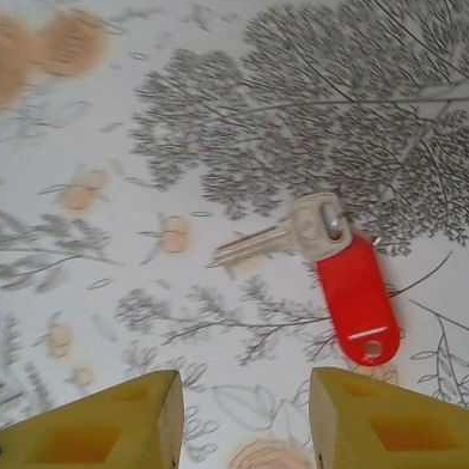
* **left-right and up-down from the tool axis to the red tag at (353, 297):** right 4cm, then down 3cm
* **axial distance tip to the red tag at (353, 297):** 7cm
